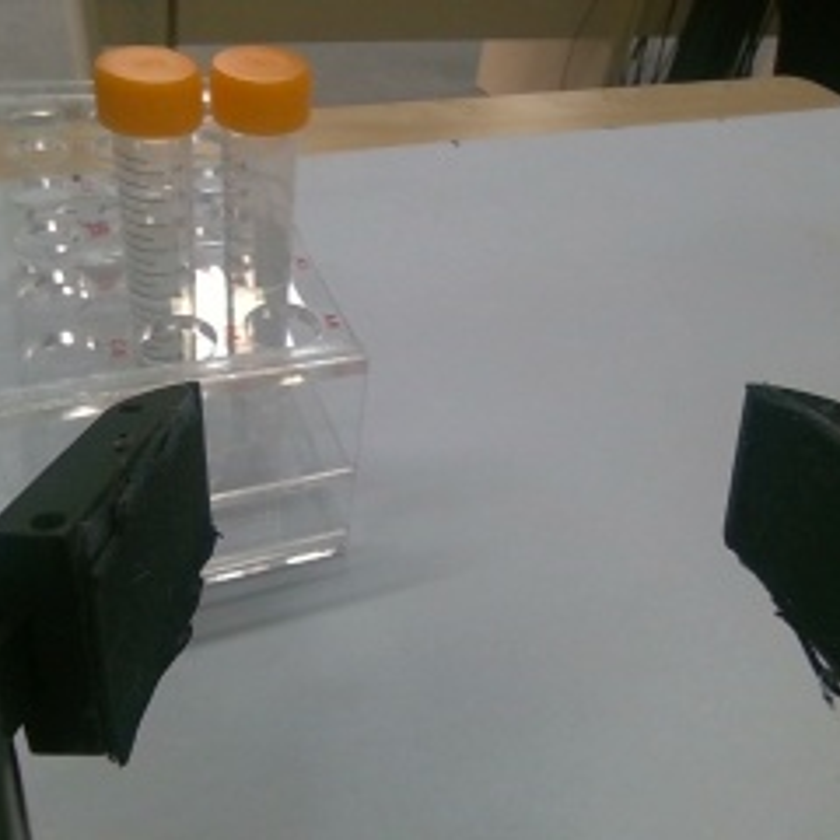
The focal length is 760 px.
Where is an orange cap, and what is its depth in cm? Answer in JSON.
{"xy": [148, 78], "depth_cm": 14.4}
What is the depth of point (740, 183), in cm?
42.7
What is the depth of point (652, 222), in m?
0.38
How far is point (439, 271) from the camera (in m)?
0.33
